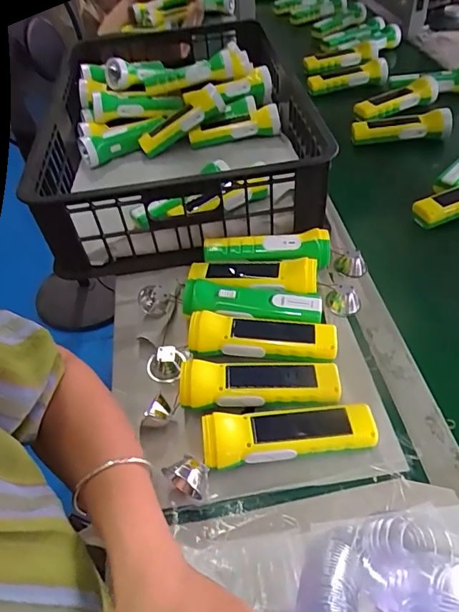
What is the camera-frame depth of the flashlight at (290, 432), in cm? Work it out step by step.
Opposite edges: (201, 441), (377, 431)
Actual size across the line of sight ≈ 16.9 cm
Apparent size = √((377 − 201)² + (441 − 431)²) = 176 px
Focal length ≈ 460 px
Distance from the camera = focal length × actual size ÷ apparent size = 460 × 16.9 ÷ 176 = 44.2 cm
